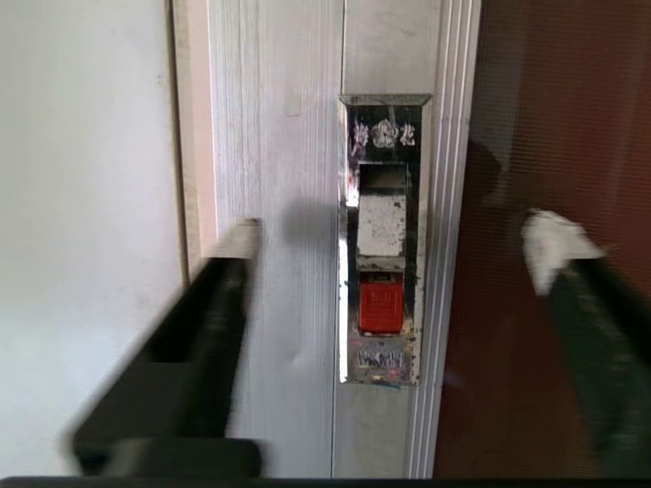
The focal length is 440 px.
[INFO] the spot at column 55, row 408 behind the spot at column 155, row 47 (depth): 8.5 centimeters
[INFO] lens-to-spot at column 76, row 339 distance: 40.3 centimeters
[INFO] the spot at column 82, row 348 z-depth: 40.5 centimeters
